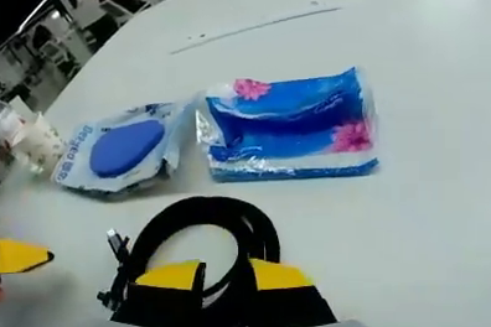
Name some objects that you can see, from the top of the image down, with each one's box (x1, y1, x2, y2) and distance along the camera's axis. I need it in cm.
1. white office chair: [40, 40, 69, 67]; 364.6 cm
2. blue tissue pack: [196, 68, 378, 182]; 18.0 cm
3. blue tissue pack: [53, 103, 192, 197]; 26.3 cm

